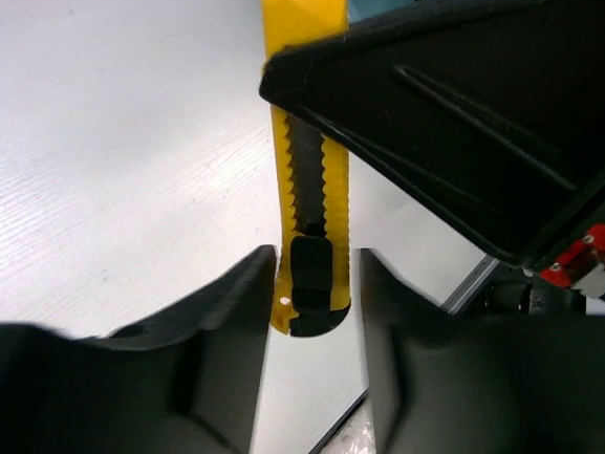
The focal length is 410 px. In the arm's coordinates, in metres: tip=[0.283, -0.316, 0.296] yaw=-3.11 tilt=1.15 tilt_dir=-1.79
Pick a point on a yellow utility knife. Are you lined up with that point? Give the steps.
Yellow utility knife: at (304, 8)
Where the gripper would land if lowered straight down: (316, 255)
Error right in the picture ≈ -0.029 m
Error up in the picture ≈ 0.058 m
Picture right, in the arm's axes = (cos(yaw), sin(yaw)) = (cos(-3.11), sin(-3.11)) = (-1.000, -0.032)
Picture up, in the arm's axes = (-sin(yaw), cos(yaw)) = (0.032, -1.000)
Move = error right · picture right + error up · picture up = -0.029 · (-1.000, -0.032) + 0.058 · (0.032, -1.000) = (0.031, -0.057) m
Target = tip + move = (0.283, -0.316) + (0.031, -0.057) = (0.314, -0.373) m
Length of the move = √(0.031² + (-0.057)²) = 0.065 m
Lined up (within 0.02 m)? 0.065 ≥ 0.02, so no
